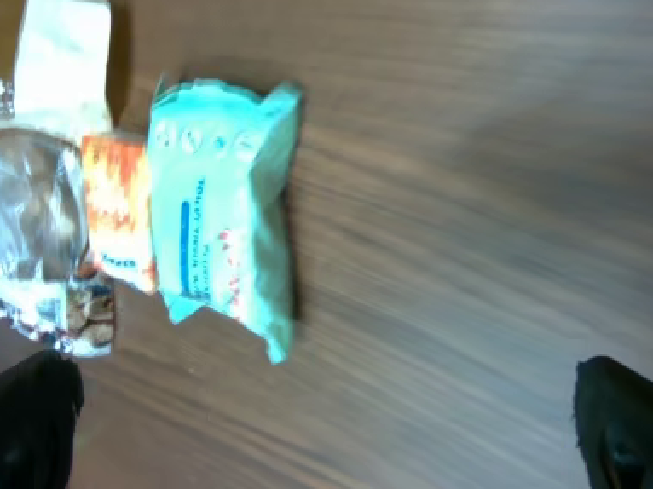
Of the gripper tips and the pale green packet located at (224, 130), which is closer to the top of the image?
The pale green packet located at (224, 130) is nearer the top of the image than the gripper tips.
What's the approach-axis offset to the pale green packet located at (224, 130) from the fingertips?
Approximately 15 centimeters.
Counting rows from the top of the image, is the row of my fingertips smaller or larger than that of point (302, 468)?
The row number is smaller for the fingertips.
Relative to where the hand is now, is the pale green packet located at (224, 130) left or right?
The answer is left.
